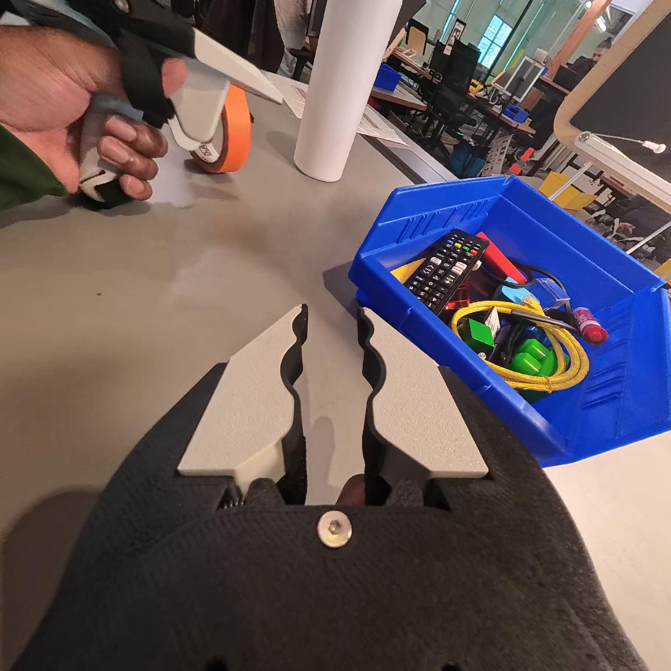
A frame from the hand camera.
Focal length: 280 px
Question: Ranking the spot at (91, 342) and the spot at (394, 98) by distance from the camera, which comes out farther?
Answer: the spot at (394, 98)

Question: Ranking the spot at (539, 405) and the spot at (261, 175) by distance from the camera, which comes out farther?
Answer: the spot at (261, 175)

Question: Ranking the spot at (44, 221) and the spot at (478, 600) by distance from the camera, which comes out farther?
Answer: the spot at (44, 221)

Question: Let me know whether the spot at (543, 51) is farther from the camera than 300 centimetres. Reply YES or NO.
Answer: YES

